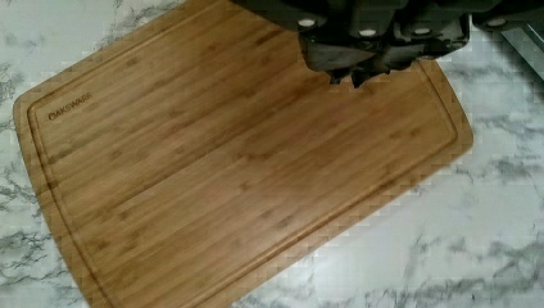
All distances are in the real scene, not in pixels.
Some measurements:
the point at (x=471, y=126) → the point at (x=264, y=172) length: 8.9 inches
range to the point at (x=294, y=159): 15.7 inches
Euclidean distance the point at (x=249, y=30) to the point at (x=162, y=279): 10.6 inches
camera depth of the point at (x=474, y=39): 17.4 inches
